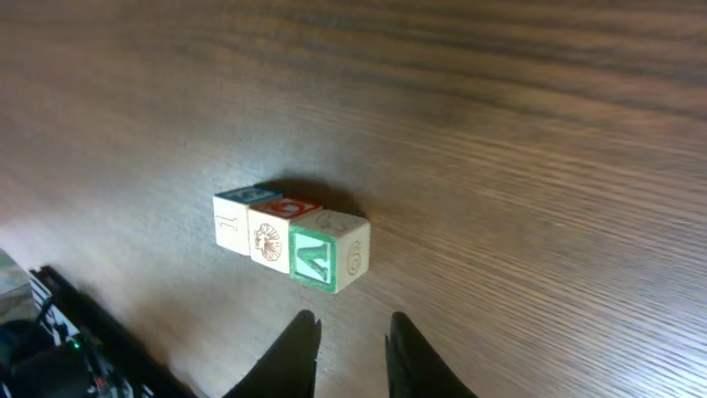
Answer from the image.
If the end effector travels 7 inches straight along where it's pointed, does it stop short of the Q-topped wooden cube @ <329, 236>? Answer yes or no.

No.

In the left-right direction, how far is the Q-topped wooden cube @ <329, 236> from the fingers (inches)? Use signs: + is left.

+0.4

